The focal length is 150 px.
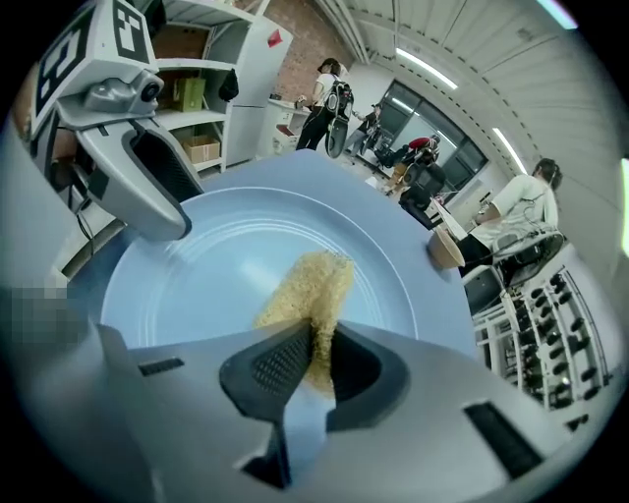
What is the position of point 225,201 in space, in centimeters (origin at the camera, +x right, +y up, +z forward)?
(-9.1, 4.3, 12.7)

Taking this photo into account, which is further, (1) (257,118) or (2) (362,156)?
(2) (362,156)

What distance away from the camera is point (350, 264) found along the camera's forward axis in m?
0.113

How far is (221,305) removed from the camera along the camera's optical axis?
101 millimetres

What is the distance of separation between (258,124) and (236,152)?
1.354ft

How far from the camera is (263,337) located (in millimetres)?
66

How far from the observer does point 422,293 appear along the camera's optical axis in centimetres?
22.2

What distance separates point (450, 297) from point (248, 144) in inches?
79.32

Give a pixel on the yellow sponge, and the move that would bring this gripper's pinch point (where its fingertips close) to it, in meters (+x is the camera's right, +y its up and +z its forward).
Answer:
[306,286], offset (-0.004, 0.020, 0.013)

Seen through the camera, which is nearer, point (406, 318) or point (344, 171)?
point (406, 318)

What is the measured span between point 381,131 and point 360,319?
16.115 feet

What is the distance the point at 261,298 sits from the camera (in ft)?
0.389

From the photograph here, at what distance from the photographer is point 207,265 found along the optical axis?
4.39 inches

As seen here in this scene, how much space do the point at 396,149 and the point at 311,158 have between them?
461.8cm

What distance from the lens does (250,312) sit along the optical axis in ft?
0.351

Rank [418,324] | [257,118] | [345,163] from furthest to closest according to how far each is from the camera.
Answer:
[345,163] → [257,118] → [418,324]

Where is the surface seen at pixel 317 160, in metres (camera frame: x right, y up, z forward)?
(-0.003, 0.223, 0.355)

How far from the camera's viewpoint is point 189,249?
0.349 feet
